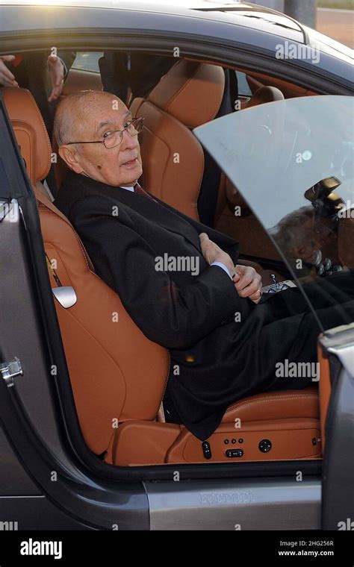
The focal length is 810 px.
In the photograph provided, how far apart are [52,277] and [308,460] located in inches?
30.2

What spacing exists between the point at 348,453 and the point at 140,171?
1033mm

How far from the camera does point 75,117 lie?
2.25m

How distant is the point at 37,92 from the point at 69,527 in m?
1.94

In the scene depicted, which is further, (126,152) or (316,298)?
(126,152)

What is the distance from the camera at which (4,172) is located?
1774mm

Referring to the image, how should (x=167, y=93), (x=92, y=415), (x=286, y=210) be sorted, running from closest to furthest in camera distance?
(x=286, y=210) → (x=92, y=415) → (x=167, y=93)

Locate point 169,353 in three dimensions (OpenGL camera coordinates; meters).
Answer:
(-0.02, -0.19, -2.17)

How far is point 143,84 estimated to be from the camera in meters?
3.36

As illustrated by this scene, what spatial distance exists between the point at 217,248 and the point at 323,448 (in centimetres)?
77

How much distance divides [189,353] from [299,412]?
0.34 meters

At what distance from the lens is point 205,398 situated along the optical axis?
2170mm

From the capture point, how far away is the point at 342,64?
1939 millimetres

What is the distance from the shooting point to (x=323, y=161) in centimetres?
183

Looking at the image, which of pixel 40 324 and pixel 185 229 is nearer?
pixel 40 324

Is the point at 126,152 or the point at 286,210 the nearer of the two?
the point at 286,210

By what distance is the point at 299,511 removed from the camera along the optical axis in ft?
6.28

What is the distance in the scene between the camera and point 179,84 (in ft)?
9.55

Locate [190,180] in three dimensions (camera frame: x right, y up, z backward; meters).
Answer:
(0.05, 0.40, -3.14)

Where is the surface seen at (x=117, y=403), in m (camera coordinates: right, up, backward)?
(-0.15, -0.31, -2.06)

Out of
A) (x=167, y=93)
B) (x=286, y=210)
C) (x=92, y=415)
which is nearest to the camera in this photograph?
(x=286, y=210)

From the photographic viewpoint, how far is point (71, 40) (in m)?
1.81

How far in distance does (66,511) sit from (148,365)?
412 mm
